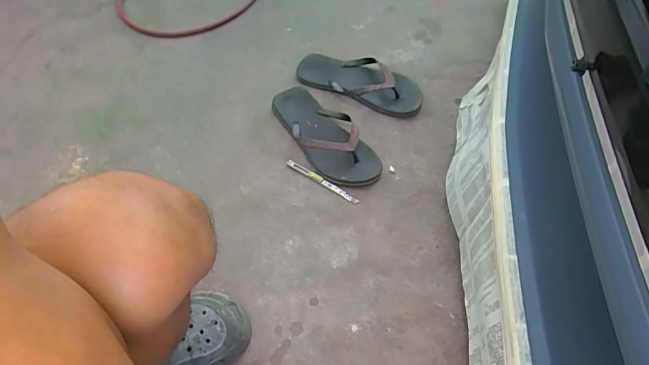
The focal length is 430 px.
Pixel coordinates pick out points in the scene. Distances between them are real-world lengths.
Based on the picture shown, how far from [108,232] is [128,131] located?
66.9 centimetres

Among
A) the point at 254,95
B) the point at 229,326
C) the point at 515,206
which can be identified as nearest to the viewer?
the point at 515,206

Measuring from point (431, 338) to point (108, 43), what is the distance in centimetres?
100.2

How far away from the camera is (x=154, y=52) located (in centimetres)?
106.3

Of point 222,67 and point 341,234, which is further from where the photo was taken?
point 222,67

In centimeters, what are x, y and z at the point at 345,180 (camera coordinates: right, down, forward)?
(3.5, -0.3, 73.8)

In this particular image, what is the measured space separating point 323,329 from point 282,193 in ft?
0.787

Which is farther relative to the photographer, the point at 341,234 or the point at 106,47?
the point at 106,47

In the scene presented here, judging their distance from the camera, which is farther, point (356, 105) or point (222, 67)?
point (222, 67)

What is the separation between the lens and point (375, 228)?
0.703 metres

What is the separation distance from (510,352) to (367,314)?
0.802 feet

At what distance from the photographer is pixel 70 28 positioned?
3.639ft

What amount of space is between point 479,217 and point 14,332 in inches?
19.20

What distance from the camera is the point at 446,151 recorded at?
2.563 ft

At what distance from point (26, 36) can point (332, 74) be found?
29.57 inches

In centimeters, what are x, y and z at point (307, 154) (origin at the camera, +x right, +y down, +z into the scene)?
(-3.1, -5.1, 77.3)

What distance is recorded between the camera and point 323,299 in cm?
64.0

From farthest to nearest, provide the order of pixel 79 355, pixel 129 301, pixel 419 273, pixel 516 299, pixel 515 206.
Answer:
1. pixel 419 273
2. pixel 515 206
3. pixel 516 299
4. pixel 129 301
5. pixel 79 355

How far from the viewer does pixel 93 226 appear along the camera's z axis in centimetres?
25.9

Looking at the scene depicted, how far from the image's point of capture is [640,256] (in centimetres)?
24.6

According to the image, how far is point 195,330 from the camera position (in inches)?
22.53

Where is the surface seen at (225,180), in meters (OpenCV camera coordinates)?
(-0.182, -0.004, 0.793)

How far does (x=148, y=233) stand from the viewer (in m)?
0.270
